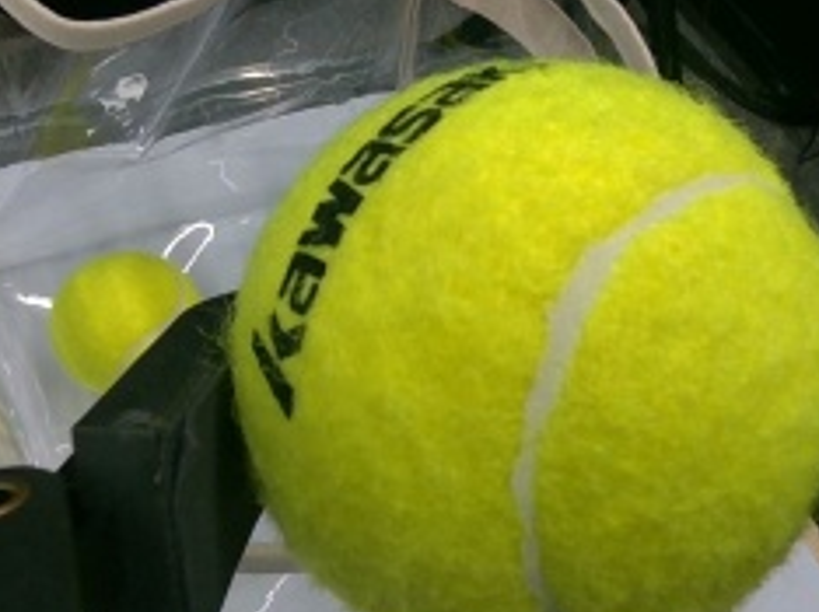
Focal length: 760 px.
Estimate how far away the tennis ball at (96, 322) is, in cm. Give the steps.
Physical size ≈ 6.1 cm
Opposite edges: (59, 358), (163, 259)
Apparent size = √((163 − 59)² + (358 − 259)²) = 144 px
Distance from the camera = focal length × physical size / apparent size = 760 × 6.1 / 144 = 32.2 cm
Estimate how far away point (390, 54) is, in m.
0.383
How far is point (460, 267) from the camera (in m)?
0.063
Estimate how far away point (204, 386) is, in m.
0.076
